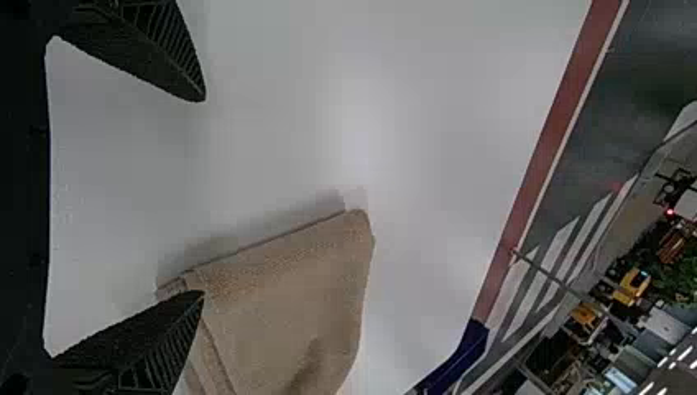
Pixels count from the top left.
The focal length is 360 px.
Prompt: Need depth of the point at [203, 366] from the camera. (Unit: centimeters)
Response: That's 29 cm.

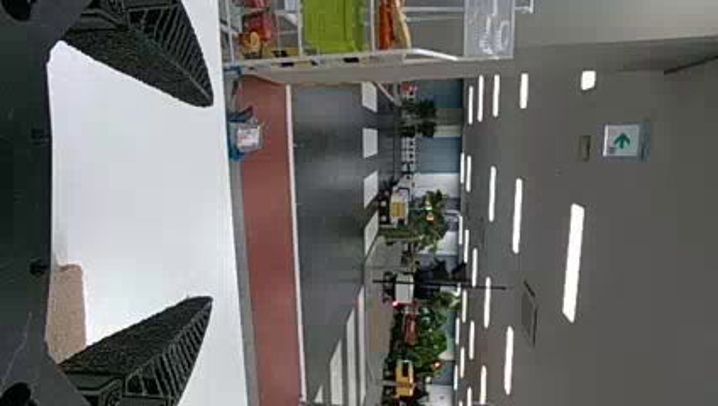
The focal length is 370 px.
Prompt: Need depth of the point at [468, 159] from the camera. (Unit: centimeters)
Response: That's 1012 cm.

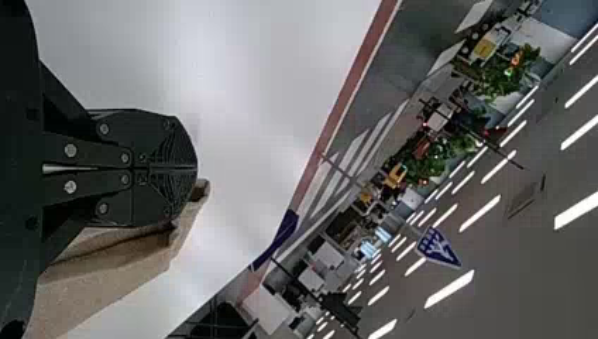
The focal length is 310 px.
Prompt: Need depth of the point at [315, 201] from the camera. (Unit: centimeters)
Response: That's 532 cm.

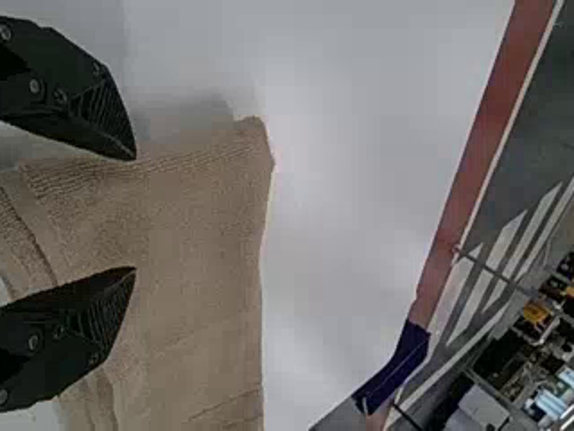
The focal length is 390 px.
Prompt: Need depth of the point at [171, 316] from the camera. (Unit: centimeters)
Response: That's 31 cm.

